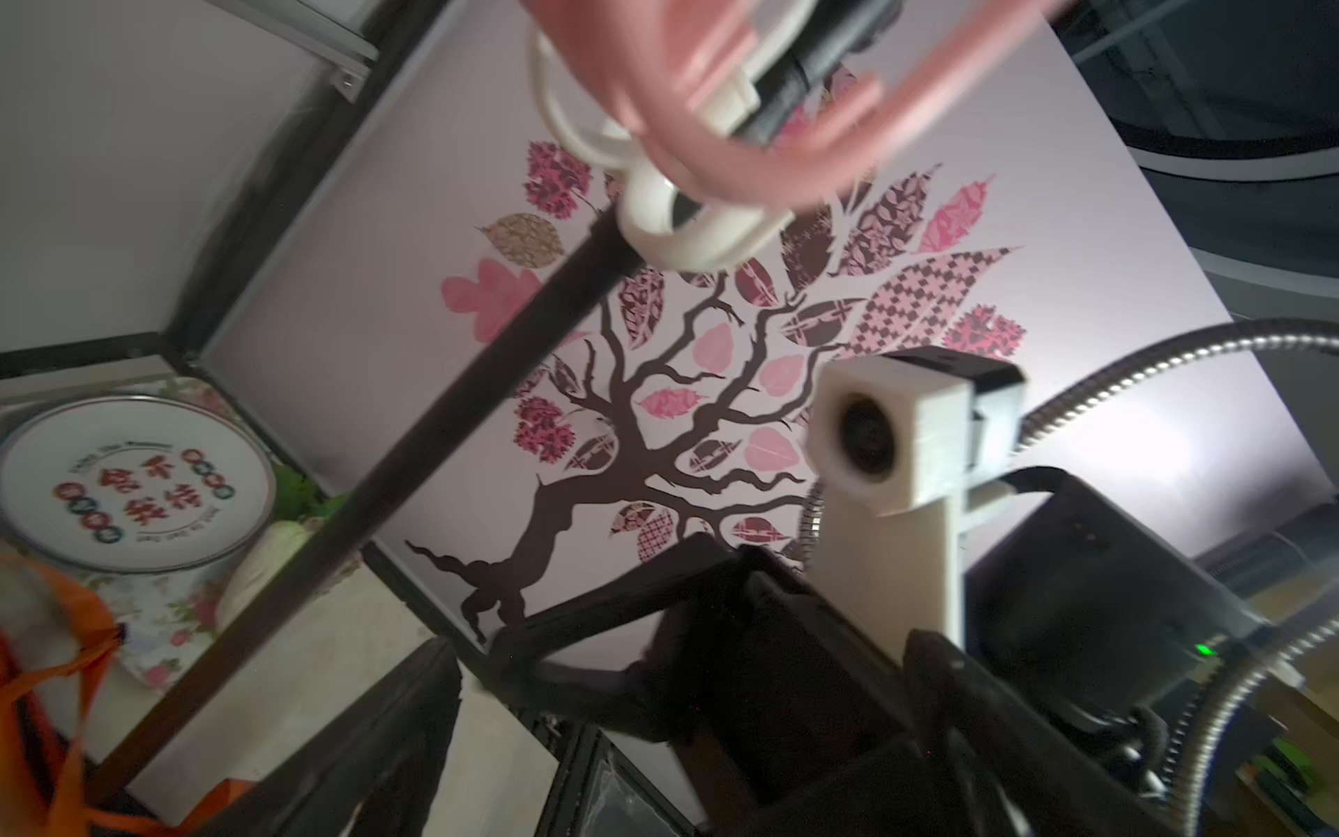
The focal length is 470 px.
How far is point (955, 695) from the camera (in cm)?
7.9
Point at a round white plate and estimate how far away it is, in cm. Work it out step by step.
Position in the image: (137, 486)
Opposite edges: (137, 396), (137, 572)
Apparent size = 572 - 396 = 176 px
Actual size ~ 18.6 cm
Distance from the camera = focal length * actual size / apparent size = 470 * 18.6 / 176 = 49.7 cm
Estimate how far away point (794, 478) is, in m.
0.598
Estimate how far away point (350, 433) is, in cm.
65.6
